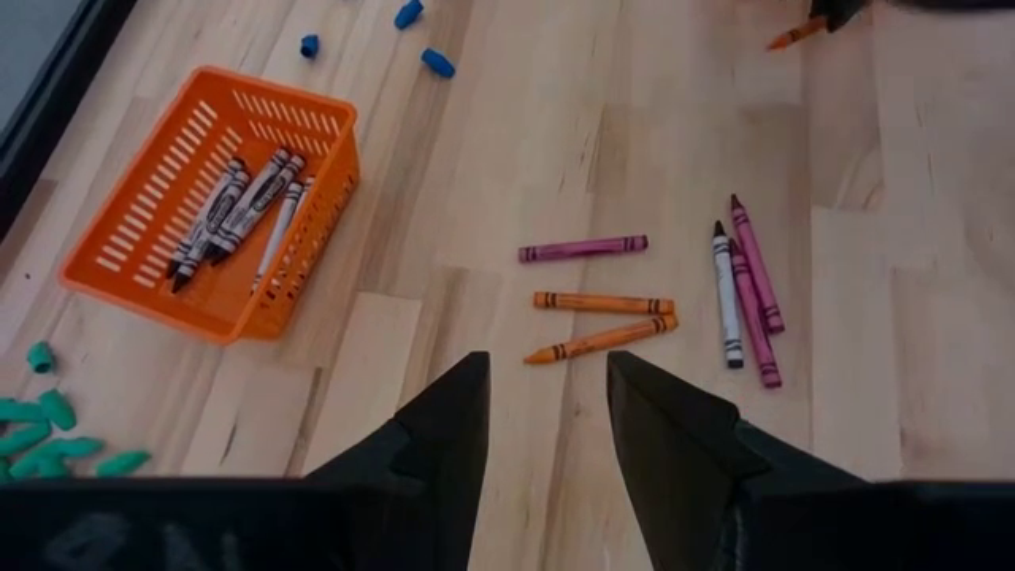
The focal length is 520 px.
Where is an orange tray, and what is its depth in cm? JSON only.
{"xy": [238, 116], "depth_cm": 33.5}
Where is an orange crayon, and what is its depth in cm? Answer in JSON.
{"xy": [587, 346], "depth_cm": 29.7}
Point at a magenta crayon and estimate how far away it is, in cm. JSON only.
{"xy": [741, 222], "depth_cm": 31.8}
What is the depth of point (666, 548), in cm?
7.9
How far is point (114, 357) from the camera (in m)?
0.312
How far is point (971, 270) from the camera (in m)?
0.307
